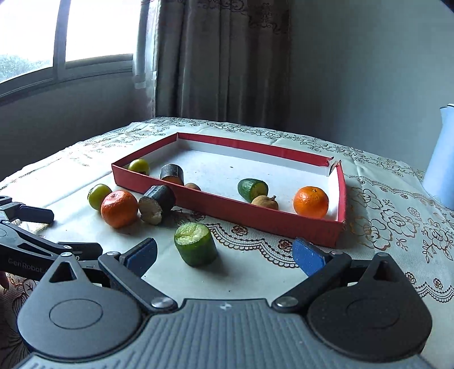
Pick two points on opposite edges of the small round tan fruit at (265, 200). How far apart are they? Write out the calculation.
True size ≈ 2.8 cm
Edges: (254, 198), (277, 203)
Apparent size = √((277 − 254)² + (203 − 198)²) = 24 px
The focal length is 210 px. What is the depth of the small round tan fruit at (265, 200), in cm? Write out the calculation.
Depth = focal length × true size ÷ apparent size = 210 × 2.8 ÷ 24 = 24.5 cm
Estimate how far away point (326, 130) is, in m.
1.109
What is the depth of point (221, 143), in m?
0.407
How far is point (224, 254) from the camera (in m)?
0.197
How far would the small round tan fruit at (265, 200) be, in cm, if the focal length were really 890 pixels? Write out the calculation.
Depth = focal length × true size ÷ apparent size = 890 × 2.8 ÷ 24 = 103.8 cm
